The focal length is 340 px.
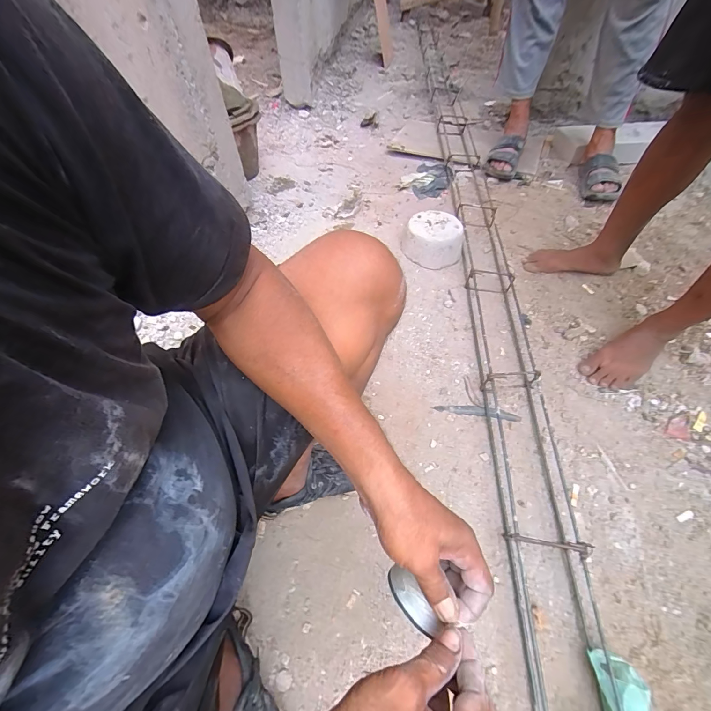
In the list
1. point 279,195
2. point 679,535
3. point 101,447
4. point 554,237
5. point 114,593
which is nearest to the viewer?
point 101,447

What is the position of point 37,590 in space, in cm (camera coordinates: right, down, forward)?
(-17.4, 12.9, 18.8)

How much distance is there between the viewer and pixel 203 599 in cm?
29.2

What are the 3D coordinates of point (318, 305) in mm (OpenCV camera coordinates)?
(-42, -56, 385)

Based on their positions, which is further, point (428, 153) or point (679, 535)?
point (428, 153)

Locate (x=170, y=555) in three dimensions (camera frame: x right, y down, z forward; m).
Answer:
(-0.139, 0.150, 0.258)

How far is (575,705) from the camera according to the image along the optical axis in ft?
1.62

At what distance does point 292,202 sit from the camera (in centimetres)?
124.4

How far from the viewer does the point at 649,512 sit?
635 mm

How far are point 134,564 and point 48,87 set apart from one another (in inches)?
10.68

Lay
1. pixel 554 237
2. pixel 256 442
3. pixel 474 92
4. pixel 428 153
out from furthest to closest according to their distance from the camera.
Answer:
pixel 474 92 > pixel 428 153 > pixel 554 237 > pixel 256 442

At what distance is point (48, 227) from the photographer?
155mm

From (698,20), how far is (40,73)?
34.98 inches

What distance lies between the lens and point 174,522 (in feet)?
0.87

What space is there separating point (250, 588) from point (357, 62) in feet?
7.80

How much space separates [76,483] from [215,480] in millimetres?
138

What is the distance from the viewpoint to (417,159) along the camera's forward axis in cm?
140.3

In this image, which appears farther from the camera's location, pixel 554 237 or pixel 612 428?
pixel 554 237

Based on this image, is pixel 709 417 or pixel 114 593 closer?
pixel 114 593

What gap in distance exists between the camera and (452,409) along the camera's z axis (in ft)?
2.50

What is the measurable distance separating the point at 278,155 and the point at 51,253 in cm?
152.3

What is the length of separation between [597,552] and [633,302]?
2.162 feet

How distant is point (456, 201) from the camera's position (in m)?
1.15
